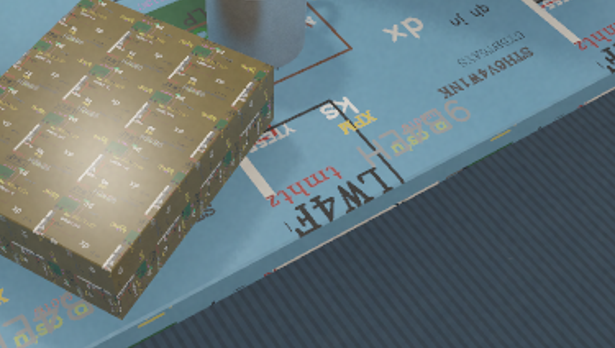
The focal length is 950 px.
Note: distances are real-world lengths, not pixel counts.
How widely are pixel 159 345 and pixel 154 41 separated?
100.4cm

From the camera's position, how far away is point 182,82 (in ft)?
2.291

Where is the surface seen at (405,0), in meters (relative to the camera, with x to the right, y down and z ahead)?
(0.088, -0.156, 0.852)

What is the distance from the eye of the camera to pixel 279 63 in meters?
0.792

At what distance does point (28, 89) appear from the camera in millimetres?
690

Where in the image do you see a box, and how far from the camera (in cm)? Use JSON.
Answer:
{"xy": [97, 150], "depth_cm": 65.6}

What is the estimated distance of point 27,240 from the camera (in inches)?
24.78

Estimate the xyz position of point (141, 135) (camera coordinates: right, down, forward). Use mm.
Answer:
(-117, -27, 666)

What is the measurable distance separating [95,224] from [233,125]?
0.128m

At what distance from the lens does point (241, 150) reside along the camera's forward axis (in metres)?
0.722

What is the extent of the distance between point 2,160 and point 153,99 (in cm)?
11.4

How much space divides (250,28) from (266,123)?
7.8 cm

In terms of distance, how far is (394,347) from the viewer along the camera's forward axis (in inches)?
65.02

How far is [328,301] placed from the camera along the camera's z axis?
170.2 centimetres

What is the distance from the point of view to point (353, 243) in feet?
5.836
